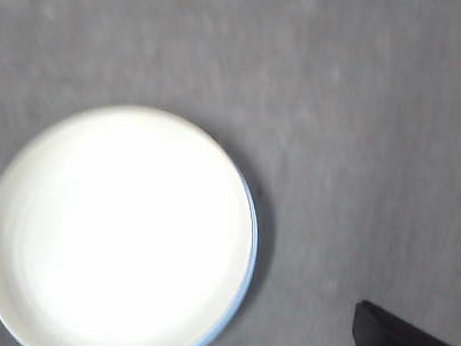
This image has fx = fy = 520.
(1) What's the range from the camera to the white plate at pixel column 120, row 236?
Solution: 405 millimetres
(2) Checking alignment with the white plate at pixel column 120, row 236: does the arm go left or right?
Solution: Left
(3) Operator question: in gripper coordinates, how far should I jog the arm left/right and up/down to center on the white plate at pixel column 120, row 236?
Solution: Left 34 millimetres / down 104 millimetres
